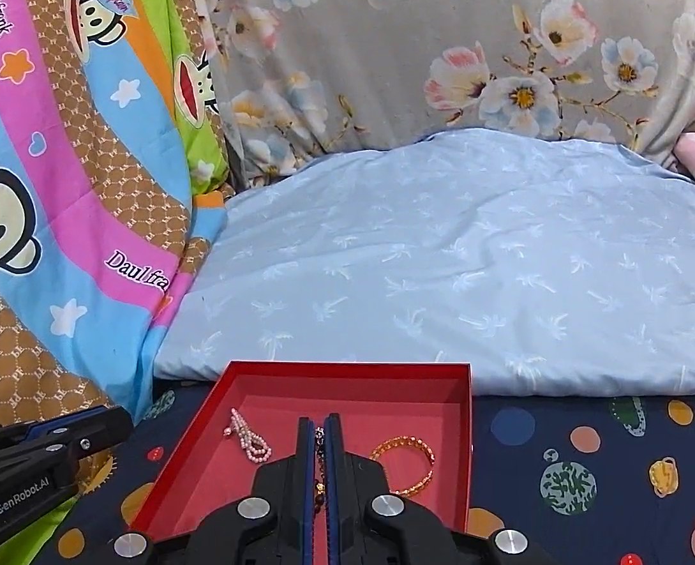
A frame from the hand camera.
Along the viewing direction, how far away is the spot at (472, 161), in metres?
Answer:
0.902 m
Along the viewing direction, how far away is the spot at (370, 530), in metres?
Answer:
0.070 m
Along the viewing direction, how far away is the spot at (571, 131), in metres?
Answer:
0.893 m
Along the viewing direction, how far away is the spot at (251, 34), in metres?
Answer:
0.896 m
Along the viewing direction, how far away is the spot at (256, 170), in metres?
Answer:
1.150 m
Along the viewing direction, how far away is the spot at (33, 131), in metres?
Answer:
0.431 m
